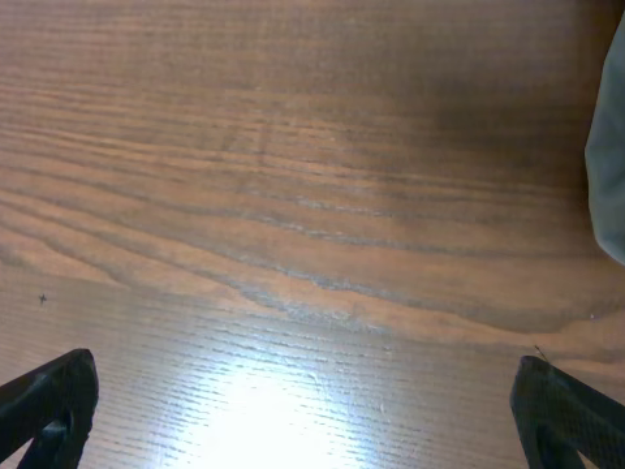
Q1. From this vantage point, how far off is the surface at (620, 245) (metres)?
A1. 0.188 m

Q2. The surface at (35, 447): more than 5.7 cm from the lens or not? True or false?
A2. true

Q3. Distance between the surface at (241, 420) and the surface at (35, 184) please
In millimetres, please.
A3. 202 mm

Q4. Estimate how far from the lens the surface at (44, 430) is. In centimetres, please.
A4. 8.0 cm

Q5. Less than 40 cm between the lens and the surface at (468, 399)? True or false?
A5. true

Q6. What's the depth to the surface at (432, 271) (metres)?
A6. 0.226 m

